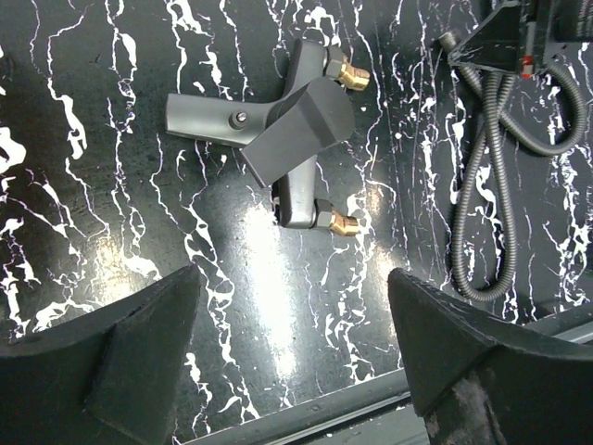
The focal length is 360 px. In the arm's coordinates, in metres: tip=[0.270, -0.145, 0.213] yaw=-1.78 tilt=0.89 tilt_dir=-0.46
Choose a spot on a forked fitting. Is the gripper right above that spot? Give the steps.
Forked fitting: at (287, 130)
Going straight down, the gripper lands at: (230, 241)
Error right in the image ~ 0.019 m
Error up in the image ~ 0.078 m
Image right, in the arm's axes = (cos(yaw), sin(yaw)) = (cos(-1.78), sin(-1.78)) = (-0.208, -0.978)
Image up, in the arm's axes = (-sin(yaw), cos(yaw)) = (0.978, -0.208)
Move = error right * image right + error up * image up = 0.019 * (-0.208, -0.978) + 0.078 * (0.978, -0.208) = (0.072, -0.035) m
Target = tip + move = (0.270, -0.145) + (0.072, -0.035) = (0.342, -0.180) m
Length of the move = sqrt(0.072**2 + (-0.035)**2) = 0.080 m
Lined up (within 0.02 m)? 0.080 >= 0.02, so no
